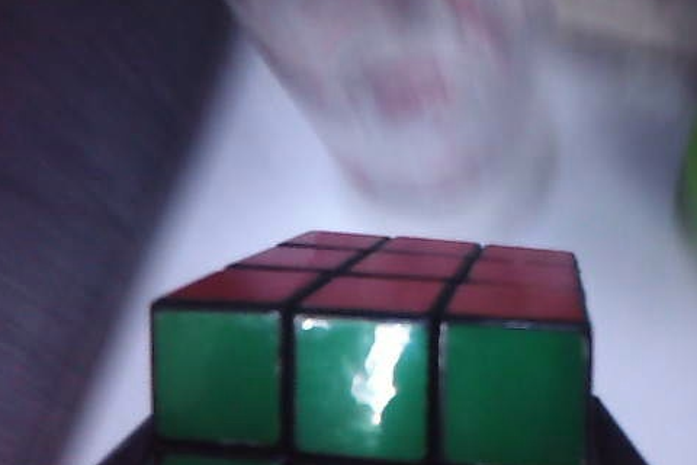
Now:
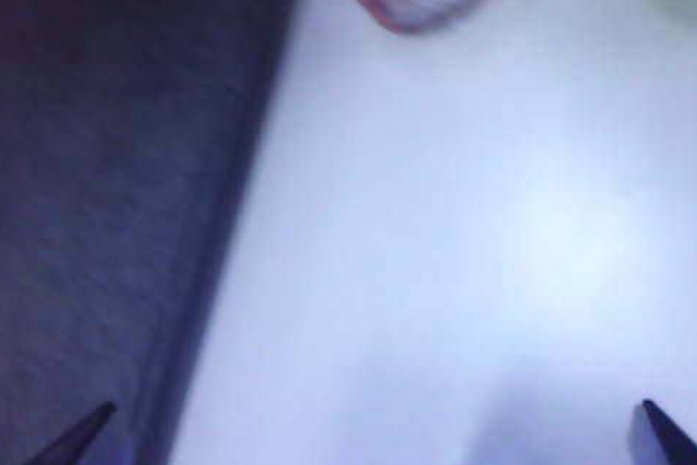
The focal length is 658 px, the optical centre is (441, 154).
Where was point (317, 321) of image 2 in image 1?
out of view
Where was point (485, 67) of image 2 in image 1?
hidden
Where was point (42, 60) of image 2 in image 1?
out of view
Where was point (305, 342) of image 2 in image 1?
out of view
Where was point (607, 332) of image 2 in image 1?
out of view
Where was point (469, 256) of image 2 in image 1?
out of view
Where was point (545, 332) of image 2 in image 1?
out of view
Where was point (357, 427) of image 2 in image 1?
out of view
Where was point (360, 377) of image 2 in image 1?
out of view
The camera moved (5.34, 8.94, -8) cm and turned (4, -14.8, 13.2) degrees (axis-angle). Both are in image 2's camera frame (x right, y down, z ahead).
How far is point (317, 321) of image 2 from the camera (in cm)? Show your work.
In image 1: out of view, so can't triangulate
Depth ≈ 27.9 cm
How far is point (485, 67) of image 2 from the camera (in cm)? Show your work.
In image 1: hidden, so can't triangulate
Depth ≈ 29.5 cm
